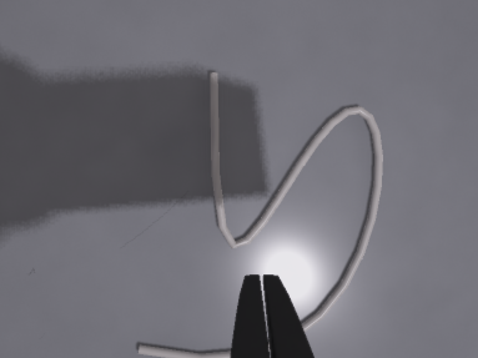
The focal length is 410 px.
If the end effector travels 0.3 metres straight along where it's pointed, does it stop short of the point at (476, 40)?
no
How far must the end effector move forward until its tips are level with the point at (152, 241)?
about 0.069 metres
how far sideways is the point at (476, 40) from the tool tip
0.128 metres right
quick check: the point at (152, 241) left or right of the tool tip
left
Up or down from the gripper's aim in the wrist cam: how far to the point at (476, 40)?
0.065 metres up
